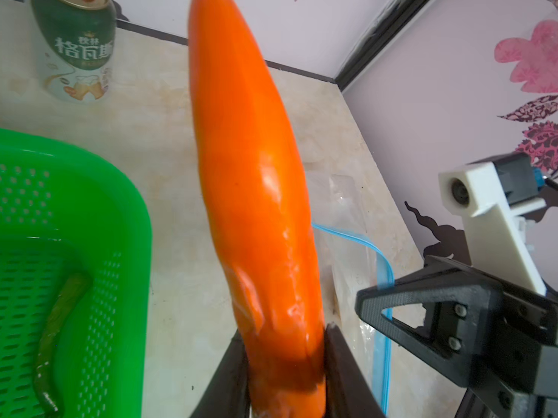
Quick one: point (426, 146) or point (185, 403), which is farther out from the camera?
point (426, 146)
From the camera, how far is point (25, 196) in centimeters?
19.5 cm
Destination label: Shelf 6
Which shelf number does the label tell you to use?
The label says to use shelf 6.
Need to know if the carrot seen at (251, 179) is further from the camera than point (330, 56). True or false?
false
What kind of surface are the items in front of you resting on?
A pale, light-coloured tabletop
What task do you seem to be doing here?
Picking up or moving a vegetable
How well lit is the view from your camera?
The scene is brightly and fairly evenly lit, with shiny highlights on the orange item.
